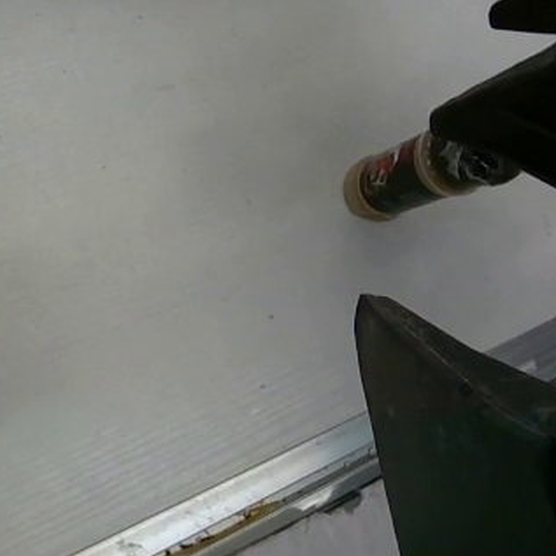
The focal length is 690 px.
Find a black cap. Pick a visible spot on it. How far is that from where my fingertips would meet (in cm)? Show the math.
Where the fingertips would meet: pixel (165, 308), depth ≈ 14.9 cm
Black cap: pixel (474, 163), depth ≈ 31.6 cm
Forward = object depth − fingertip depth = 31.6 − 14.9 = 16.7 cm
Right of the fingertips ≈ 13.6 cm
Down from the fingertips ≈ -4.8 cm
Straight-line distance = √(forward² + right² + down²) = √(16.7² + 13.6² + (-4.8)²) = 22.1 cm
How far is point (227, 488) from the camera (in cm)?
35.2
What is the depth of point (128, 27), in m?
0.386
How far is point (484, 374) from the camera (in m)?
0.096
